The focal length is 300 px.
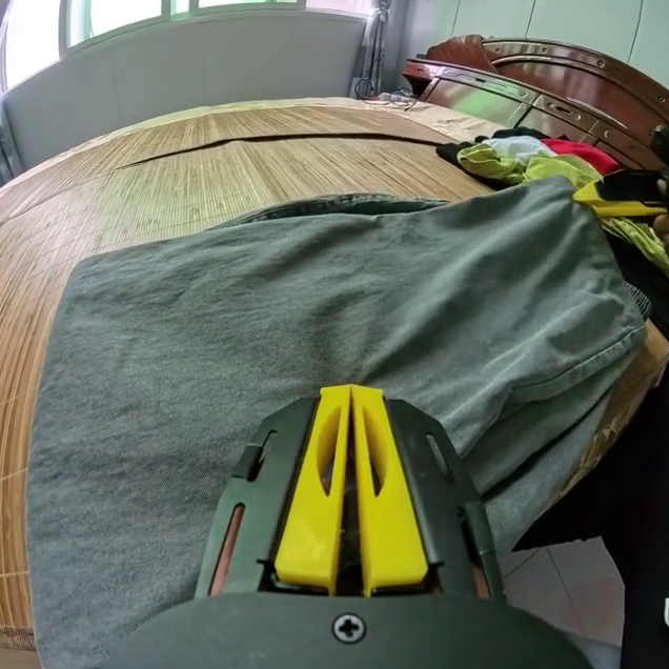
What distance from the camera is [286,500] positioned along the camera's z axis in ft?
0.230

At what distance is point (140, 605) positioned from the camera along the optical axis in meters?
0.086

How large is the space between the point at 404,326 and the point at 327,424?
145 millimetres

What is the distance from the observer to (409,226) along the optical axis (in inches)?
12.55

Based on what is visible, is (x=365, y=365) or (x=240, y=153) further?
(x=240, y=153)

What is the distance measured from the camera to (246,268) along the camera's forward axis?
25.4 cm

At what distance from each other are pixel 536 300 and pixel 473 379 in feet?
0.460

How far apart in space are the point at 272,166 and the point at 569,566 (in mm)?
1336

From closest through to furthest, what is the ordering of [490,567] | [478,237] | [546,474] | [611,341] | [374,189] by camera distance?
[490,567], [546,474], [611,341], [478,237], [374,189]

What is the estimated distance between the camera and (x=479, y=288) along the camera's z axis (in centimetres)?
26.3

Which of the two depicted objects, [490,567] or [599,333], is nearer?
[490,567]

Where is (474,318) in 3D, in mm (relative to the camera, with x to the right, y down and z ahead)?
(120, -18, 241)

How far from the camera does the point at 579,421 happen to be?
176mm

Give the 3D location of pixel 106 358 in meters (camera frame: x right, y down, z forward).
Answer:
(-0.167, 0.009, 0.182)

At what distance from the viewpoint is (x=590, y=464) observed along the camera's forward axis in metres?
0.225

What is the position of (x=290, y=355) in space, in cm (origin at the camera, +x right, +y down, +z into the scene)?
(-3.0, 1.3, 20.0)

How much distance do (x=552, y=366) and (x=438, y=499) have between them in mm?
181

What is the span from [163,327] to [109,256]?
5.56 inches

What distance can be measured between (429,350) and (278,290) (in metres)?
0.127

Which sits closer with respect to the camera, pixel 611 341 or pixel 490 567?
pixel 490 567

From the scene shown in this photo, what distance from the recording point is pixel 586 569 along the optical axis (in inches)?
20.87

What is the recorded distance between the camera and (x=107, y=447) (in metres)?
0.139

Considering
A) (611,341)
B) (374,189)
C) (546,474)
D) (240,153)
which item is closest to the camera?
(546,474)
